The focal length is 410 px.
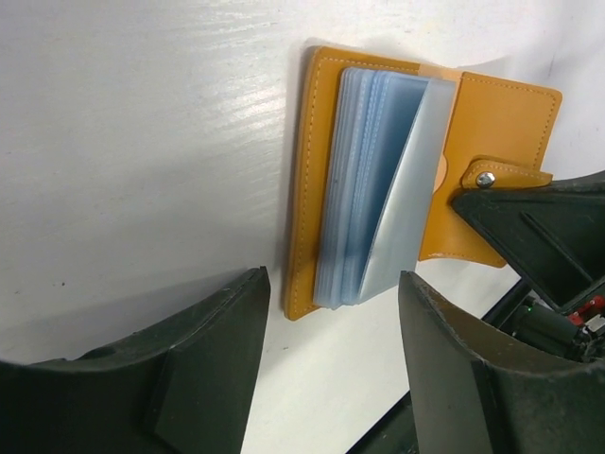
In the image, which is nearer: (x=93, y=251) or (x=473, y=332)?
(x=473, y=332)

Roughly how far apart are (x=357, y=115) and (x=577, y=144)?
0.346m

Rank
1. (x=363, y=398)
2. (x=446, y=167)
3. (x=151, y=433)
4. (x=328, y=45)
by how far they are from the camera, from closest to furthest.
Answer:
(x=151, y=433) < (x=328, y=45) < (x=446, y=167) < (x=363, y=398)

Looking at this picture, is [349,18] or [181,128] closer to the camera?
[181,128]

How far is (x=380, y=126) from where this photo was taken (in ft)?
0.474

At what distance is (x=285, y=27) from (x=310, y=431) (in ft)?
0.643

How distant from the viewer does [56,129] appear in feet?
0.318

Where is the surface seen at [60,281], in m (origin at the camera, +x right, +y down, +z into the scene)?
(-0.060, 0.014, 0.109)

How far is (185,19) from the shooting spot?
106 millimetres

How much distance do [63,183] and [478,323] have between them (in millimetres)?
102

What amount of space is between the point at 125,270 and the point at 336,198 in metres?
0.074

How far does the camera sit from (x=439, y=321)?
9.1 centimetres

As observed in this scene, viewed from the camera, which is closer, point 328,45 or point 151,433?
point 151,433

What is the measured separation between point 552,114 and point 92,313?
0.219 meters

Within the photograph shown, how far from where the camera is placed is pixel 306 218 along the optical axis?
15.4 centimetres

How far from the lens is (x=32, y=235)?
101mm

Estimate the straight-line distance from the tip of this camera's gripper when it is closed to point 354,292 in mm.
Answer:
22

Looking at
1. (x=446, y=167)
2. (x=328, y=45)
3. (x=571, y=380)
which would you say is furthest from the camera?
(x=446, y=167)

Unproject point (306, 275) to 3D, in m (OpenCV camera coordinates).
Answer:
(0.002, 0.019, 0.165)

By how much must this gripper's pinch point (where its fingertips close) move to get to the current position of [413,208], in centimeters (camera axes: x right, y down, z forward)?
(3.7, -2.6, 2.8)

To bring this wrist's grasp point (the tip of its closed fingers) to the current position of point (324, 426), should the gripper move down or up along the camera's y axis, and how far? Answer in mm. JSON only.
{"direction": "down", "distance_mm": 94}

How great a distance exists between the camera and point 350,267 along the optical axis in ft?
0.532

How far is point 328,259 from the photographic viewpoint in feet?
0.531

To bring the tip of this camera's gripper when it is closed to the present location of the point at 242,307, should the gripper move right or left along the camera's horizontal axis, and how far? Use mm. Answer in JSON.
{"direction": "left", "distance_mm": 28}

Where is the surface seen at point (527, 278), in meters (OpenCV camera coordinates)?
(0.122, 0.028, 0.209)

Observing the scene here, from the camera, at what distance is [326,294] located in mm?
166

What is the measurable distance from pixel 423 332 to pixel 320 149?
0.254 feet
